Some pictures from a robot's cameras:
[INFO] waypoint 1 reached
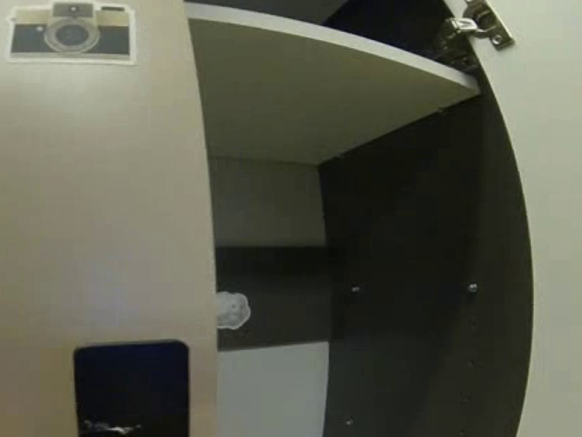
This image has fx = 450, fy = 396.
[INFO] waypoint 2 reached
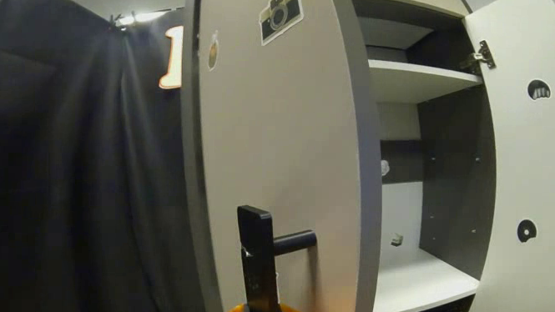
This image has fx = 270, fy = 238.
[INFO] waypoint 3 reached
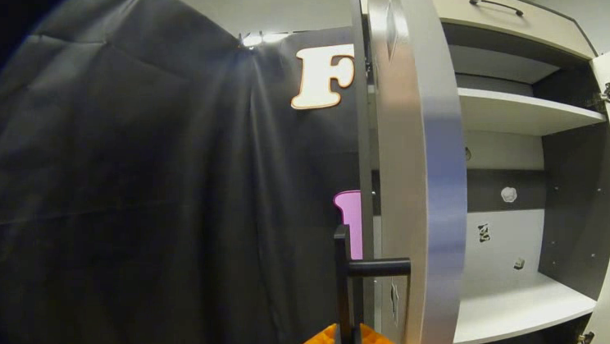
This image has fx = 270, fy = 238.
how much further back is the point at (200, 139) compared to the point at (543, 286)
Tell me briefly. Roughly 13.2 inches.
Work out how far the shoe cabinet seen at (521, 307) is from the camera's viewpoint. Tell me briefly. Depth: 13.7 inches.
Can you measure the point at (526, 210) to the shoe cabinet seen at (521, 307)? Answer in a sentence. I get 12.7 inches.
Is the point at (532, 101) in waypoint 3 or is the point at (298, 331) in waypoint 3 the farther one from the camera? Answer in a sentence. The point at (298, 331) in waypoint 3, it's more distant.
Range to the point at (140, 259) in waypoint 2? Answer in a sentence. The point at (140, 259) in waypoint 2 sits about 33.8 inches away.
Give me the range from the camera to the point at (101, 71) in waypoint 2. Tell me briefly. About 30.8 inches from the camera.
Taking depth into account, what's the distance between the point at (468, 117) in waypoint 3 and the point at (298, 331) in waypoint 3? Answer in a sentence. I'd say 43.4 inches.
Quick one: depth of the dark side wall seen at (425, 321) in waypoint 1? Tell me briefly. Somewhere near 15.6 inches.
